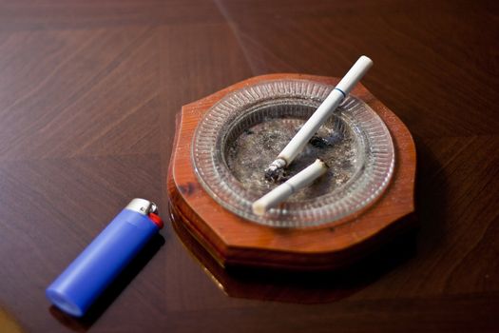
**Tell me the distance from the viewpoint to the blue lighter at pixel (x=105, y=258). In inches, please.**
roughly 20 in

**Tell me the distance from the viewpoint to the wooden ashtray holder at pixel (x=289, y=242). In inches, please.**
roughly 20 in

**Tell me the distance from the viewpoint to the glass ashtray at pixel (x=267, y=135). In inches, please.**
roughly 22 in

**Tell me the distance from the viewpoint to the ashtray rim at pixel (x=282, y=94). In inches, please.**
roughly 22 in

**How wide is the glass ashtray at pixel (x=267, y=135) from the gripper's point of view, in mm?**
roughly 114 mm

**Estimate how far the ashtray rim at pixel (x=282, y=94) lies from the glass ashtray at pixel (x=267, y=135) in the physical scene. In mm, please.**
roughly 28 mm

